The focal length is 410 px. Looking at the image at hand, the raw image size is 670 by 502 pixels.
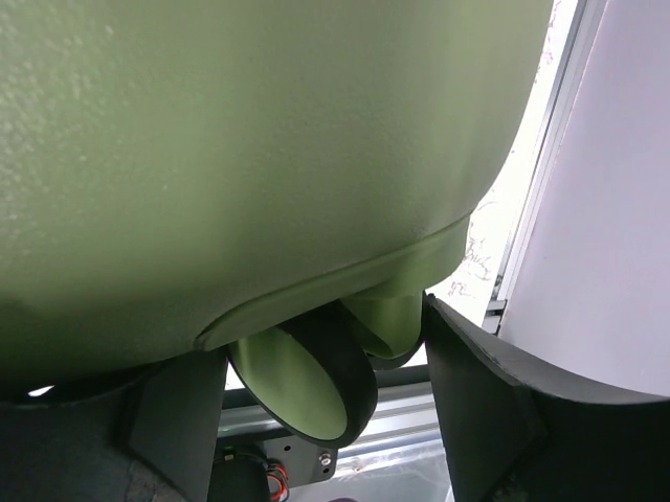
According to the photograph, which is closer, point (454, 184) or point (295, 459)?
point (454, 184)

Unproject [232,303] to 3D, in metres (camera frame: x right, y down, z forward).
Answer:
(-0.019, 0.010, 0.077)

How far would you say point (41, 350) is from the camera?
0.064 m

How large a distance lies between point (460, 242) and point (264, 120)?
0.197 feet

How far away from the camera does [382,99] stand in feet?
0.218

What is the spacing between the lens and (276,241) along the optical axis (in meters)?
0.072

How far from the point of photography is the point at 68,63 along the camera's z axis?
0.048 metres

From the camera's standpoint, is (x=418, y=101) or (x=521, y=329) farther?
(x=521, y=329)

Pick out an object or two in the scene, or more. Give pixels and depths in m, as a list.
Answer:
- black-rimmed wheel (305, 388): 0.121 m

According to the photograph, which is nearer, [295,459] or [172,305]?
[172,305]

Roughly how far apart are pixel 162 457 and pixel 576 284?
39.6 cm

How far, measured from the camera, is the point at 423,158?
0.076 meters

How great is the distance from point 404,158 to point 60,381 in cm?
7.3

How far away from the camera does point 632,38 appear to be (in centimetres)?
30.9

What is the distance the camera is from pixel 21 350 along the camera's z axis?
6.3 centimetres

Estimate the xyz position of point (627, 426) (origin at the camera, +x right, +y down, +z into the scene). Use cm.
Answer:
(2.8, 1.7, 3.9)

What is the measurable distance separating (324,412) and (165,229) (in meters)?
0.082

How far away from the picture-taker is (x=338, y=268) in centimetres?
8.4
